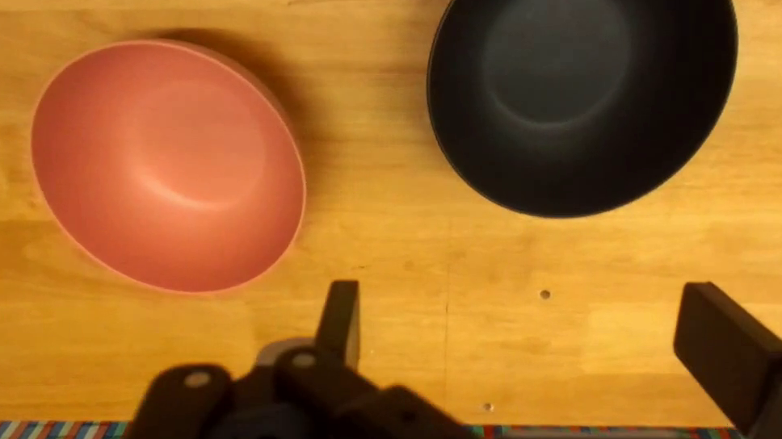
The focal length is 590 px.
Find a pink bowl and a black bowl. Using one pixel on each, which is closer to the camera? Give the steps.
Pink bowl: at (166, 158), depth: about 42.9 cm
Black bowl: at (582, 56), depth: about 38.3 cm
Compare the depths: 38.3 < 42.9
Closer to the camera: black bowl
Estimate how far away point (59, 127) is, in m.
0.37
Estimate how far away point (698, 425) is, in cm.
55.3
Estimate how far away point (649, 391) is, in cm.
53.5
